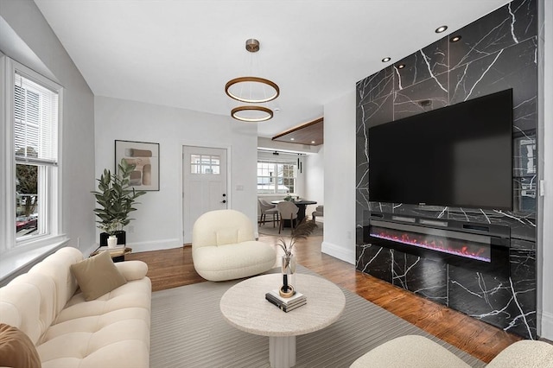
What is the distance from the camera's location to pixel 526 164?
6.66 ft

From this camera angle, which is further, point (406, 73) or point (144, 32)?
point (406, 73)

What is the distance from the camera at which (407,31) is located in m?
2.54

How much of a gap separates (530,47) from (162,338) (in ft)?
12.5

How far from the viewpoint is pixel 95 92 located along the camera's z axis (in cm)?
417

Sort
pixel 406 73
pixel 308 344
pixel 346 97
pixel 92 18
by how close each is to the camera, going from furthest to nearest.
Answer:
pixel 346 97 → pixel 406 73 → pixel 92 18 → pixel 308 344

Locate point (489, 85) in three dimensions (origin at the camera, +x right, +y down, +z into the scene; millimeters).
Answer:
(1960, -910, 2266)

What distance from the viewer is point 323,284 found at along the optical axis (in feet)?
6.93

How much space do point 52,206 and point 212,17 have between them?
267 centimetres

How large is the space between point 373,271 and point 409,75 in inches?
101

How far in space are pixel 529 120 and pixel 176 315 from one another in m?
3.51

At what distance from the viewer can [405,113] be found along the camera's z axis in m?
3.02

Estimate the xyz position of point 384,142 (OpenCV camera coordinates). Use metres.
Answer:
(1.41, -0.55, 3.21)

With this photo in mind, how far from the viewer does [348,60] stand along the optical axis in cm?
313

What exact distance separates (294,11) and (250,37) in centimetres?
58

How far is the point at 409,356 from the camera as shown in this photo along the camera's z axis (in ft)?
3.84

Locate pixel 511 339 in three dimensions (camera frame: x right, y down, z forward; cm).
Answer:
(192, 127, 201)

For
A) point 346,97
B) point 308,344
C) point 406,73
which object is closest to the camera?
point 308,344

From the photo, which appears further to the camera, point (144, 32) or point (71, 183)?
point (71, 183)

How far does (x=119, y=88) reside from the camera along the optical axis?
4.02 metres

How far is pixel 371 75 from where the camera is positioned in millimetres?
3516

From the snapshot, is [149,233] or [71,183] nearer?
[71,183]

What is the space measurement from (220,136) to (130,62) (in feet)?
7.76
